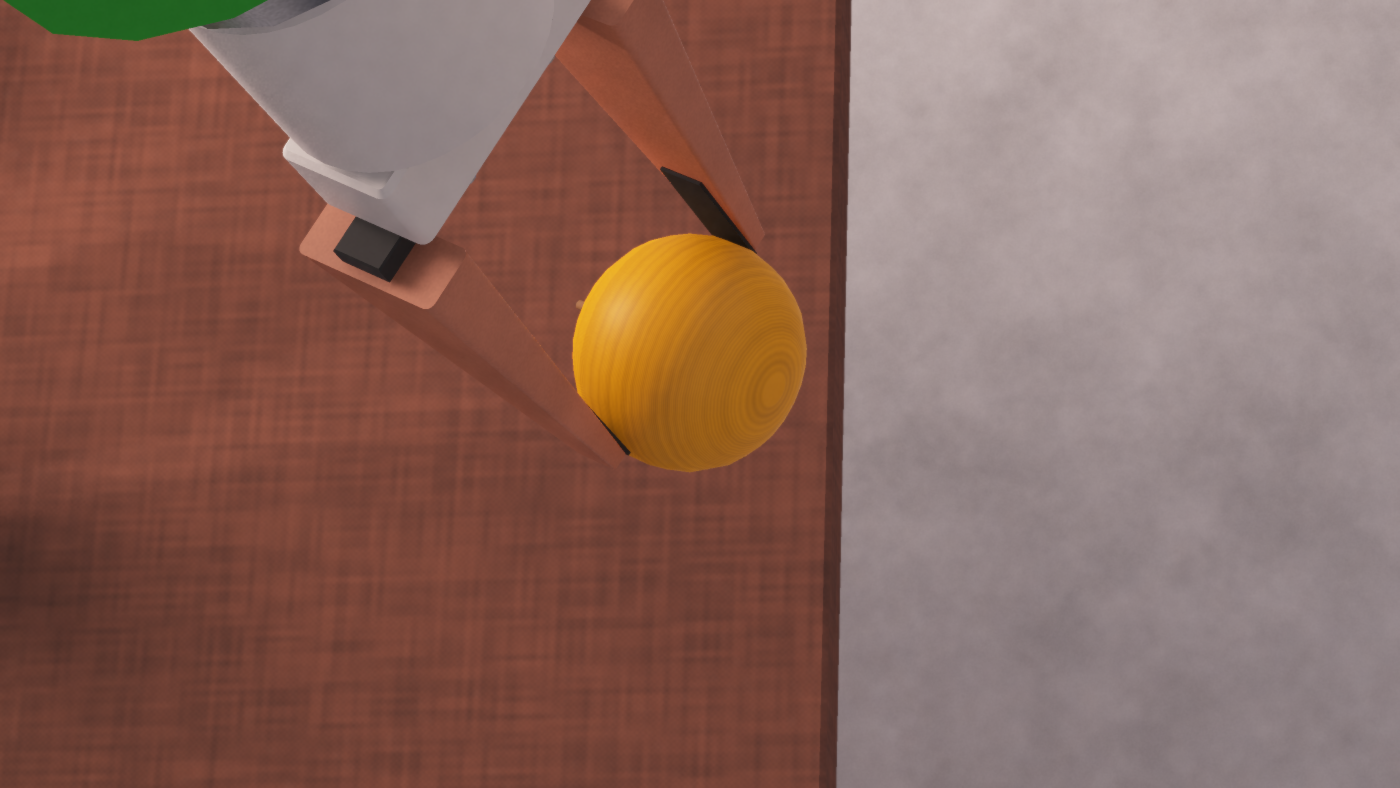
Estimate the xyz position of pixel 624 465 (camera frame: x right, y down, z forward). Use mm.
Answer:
(-26, 24, 1306)

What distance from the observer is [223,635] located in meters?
1.306

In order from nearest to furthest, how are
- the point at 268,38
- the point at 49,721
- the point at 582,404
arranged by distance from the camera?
the point at 268,38
the point at 582,404
the point at 49,721

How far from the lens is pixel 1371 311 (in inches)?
84.80

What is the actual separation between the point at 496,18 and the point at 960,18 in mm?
1448

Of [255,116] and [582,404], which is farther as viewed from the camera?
[255,116]

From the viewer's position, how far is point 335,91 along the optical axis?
2.718ft

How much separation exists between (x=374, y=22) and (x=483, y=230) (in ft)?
1.758

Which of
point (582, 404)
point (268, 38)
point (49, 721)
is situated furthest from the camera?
point (49, 721)

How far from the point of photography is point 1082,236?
2.199 m

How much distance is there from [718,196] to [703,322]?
1.30 inches

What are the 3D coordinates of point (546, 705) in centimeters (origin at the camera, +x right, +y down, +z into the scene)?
(-5.1, 10.3, 127.8)

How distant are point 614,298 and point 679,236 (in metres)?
0.026

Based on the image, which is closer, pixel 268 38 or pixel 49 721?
pixel 268 38

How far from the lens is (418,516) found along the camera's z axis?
1.311 metres

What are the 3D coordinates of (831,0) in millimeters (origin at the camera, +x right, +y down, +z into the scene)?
(46, -139, 1361)

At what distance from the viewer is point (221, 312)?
1.352 meters

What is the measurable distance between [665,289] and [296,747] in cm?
37.2

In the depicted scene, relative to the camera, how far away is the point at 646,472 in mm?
1304

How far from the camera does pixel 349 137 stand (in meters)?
0.845

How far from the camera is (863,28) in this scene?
2.272m

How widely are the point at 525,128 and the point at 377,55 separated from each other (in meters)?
0.541

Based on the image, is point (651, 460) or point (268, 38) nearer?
point (268, 38)
